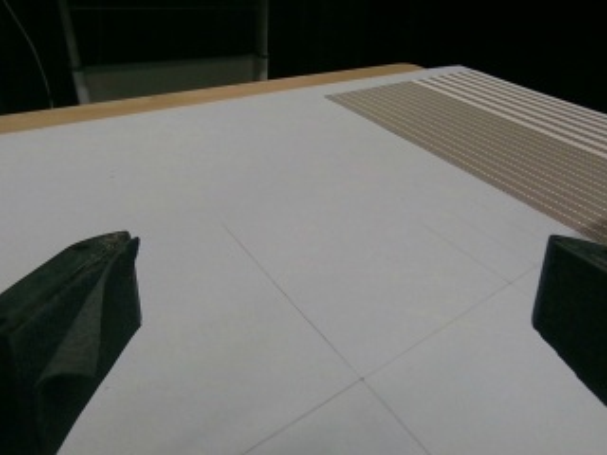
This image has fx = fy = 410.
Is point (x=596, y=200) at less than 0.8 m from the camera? yes
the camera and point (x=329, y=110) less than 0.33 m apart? no
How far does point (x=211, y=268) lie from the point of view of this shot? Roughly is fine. 0.24 m
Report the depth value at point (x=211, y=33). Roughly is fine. 1.54 m
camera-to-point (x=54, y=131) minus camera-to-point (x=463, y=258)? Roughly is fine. 0.09 m
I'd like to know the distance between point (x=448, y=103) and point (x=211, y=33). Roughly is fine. 1.31 m
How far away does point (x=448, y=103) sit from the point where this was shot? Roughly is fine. 0.49 m
